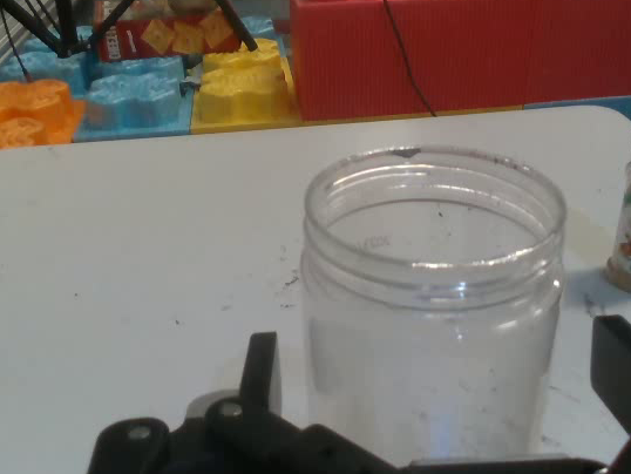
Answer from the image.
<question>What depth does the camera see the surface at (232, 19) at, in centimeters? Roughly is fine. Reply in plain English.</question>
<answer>The distance from the camera to the surface at (232, 19) is 103 cm.</answer>
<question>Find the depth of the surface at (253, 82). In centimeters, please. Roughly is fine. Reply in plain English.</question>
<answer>Seen from the camera, the surface at (253, 82) lies at a depth of 94 cm.</answer>
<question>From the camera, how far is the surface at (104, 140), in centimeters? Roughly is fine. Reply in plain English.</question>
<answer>In this image, the depth of the surface at (104, 140) is roughly 89 cm.</answer>
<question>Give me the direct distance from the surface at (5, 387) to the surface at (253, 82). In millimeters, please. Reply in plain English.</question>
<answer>The surface at (253, 82) lies at a distance from the surface at (5, 387) of about 640 mm.</answer>
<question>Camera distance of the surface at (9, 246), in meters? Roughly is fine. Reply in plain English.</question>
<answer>The surface at (9, 246) lies at roughly 0.49 m from the camera.</answer>
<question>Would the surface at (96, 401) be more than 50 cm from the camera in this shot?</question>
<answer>No.</answer>
